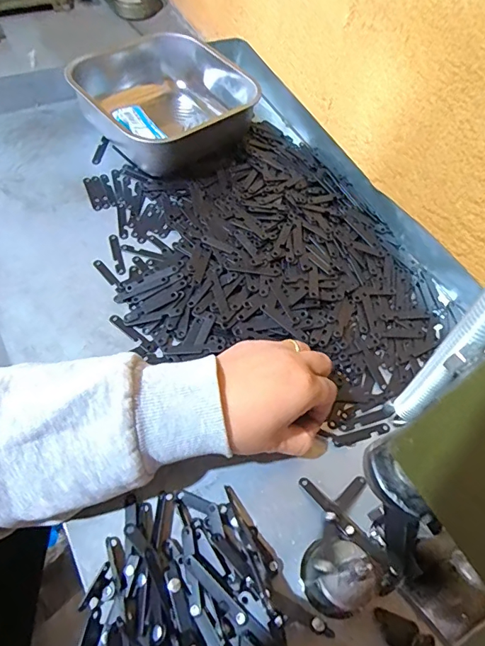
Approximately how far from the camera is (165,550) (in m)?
0.305

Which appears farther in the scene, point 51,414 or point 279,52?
point 279,52

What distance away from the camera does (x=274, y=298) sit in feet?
1.354

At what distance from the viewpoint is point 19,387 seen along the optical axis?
0.941 ft

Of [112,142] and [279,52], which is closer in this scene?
[112,142]

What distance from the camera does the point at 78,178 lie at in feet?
1.614

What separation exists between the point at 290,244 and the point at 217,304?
0.100m

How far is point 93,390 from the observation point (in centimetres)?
27.3

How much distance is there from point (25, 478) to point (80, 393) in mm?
60

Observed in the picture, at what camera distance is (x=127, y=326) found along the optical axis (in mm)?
399

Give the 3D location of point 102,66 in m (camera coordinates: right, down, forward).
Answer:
(-0.166, -0.303, 0.535)

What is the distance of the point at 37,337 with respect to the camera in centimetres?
38.6

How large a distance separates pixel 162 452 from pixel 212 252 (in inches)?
8.57

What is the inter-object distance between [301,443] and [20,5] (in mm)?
2483

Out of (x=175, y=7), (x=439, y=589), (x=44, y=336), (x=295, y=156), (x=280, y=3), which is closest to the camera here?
(x=439, y=589)

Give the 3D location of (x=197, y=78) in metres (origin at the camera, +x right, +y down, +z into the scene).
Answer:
(-0.058, -0.315, 0.581)

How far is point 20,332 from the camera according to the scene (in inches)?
15.29

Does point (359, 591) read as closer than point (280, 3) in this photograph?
Yes

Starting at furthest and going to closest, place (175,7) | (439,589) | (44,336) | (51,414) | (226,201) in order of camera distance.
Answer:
(175,7) > (226,201) > (44,336) > (51,414) > (439,589)

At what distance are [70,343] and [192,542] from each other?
0.190 meters

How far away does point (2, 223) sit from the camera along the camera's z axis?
0.450 metres

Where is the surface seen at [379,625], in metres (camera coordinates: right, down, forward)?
(0.091, 0.201, 0.300)

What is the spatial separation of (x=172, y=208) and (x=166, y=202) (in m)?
0.012
